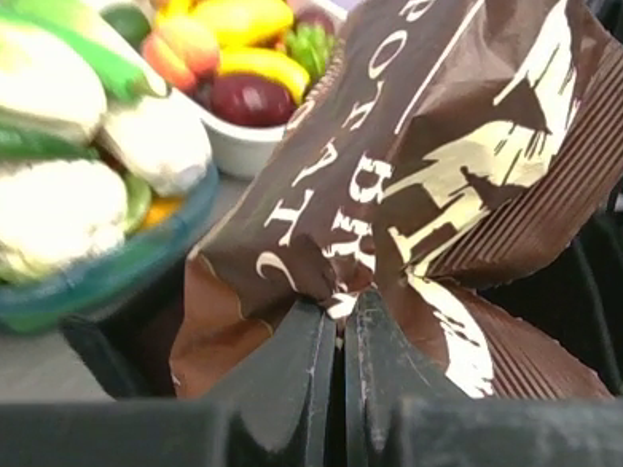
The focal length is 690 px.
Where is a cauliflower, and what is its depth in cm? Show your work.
Position in the image: (53, 203)
Endpoints: (50, 162), (55, 273)
Apparent size = sqrt((55 - 50)^2 + (273 - 162)^2) = 111 px
Physical size ≈ 8.4 cm
Depth = focal length * physical size / apparent size = 690 * 8.4 / 111 = 52.2 cm
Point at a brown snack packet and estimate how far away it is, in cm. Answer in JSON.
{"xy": [475, 121], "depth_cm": 12.6}
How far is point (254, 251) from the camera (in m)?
0.123
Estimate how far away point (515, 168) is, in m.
0.141
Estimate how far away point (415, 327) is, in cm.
13.6
